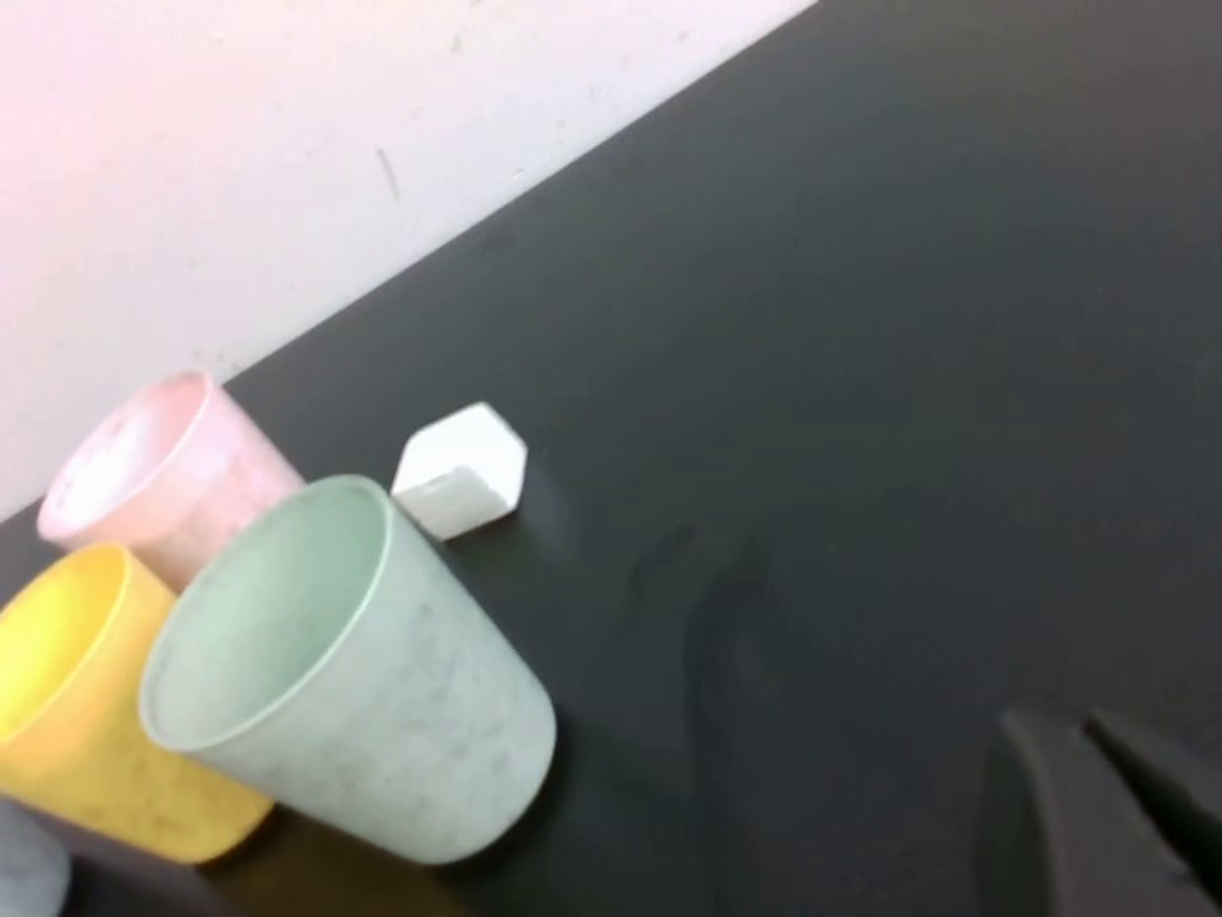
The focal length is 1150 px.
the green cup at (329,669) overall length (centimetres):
10.4
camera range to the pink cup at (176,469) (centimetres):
37.8
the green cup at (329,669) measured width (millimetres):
70
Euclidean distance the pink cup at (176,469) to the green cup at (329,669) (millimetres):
158
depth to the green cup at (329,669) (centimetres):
24.9
